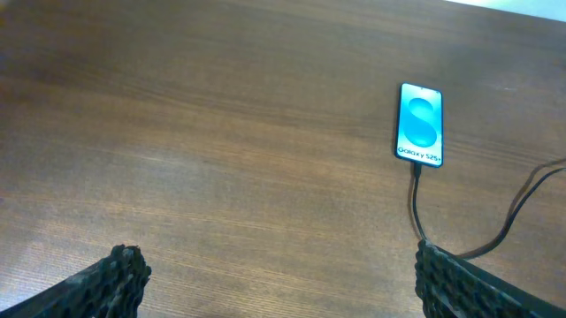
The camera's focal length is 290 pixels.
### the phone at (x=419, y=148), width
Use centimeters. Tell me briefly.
The span of the phone at (x=419, y=148) from edge to edge is 7.7 centimeters.

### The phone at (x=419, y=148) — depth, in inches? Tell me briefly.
Measured from the camera, the phone at (x=419, y=148) is 18.0 inches away.

